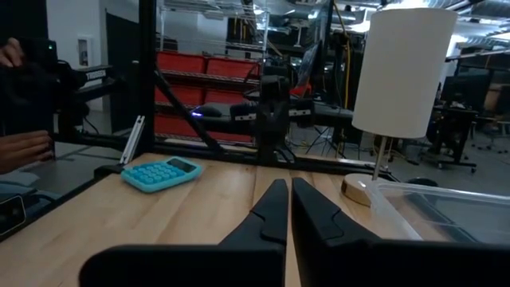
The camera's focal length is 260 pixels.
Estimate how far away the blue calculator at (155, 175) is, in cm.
57.5
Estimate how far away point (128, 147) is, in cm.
68.2
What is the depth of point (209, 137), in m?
0.759
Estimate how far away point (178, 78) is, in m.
2.689
